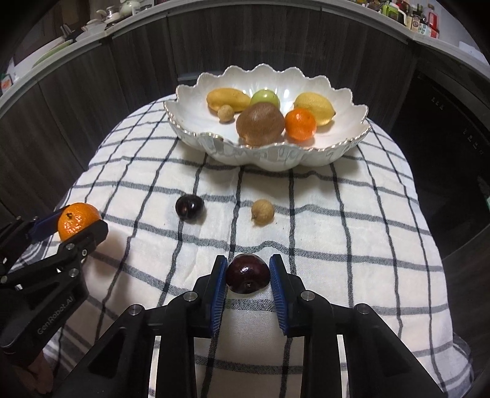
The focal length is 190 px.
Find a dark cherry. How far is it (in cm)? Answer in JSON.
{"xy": [248, 273], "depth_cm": 10.7}
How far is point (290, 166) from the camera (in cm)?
17.8
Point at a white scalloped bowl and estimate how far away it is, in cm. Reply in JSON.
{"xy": [276, 153], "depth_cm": 15.3}
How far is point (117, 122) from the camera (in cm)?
79.4
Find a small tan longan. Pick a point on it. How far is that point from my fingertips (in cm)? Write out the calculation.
Where the fingertips would meet: pixel (249, 262), depth ≈ 12.9 cm
Small tan longan: pixel (262, 211), depth ≈ 17.4 cm
Ahead = object depth − fingertip depth = 17.4 − 12.9 = 4.5 cm
Right of the fingertips ≈ 1.3 cm
Down from the fingertips ≈ -3.5 cm
Distance = √(ahead² + right² + down²) = √(4.5² + 1.3² + (-3.5)²) = 5.8 cm
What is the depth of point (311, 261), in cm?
16.2
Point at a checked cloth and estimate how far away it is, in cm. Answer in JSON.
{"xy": [337, 220], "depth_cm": 18.5}
